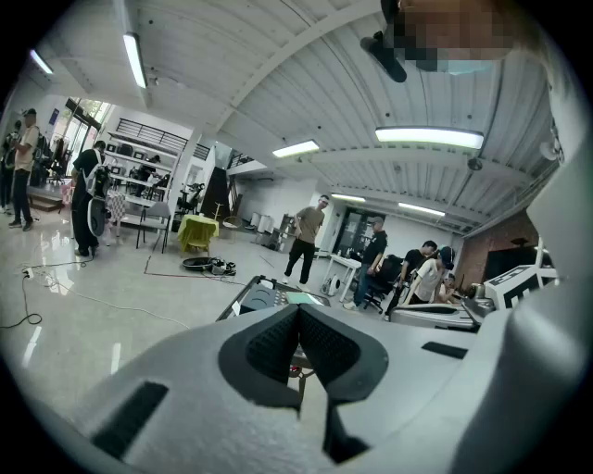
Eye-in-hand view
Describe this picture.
A fisheye view past a dark gripper shows several people standing around a bright, workshop-like room with a shiny floor and long ceiling lights.
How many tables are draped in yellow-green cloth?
Just one.
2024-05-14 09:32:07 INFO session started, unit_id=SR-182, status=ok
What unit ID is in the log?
The unit ID in the log is SR-182.
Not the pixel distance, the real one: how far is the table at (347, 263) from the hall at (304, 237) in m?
0.95
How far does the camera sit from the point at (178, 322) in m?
0.91
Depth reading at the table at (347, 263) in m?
2.49
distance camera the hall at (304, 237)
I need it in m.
2.44
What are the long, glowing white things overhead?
They are ceiling lights.
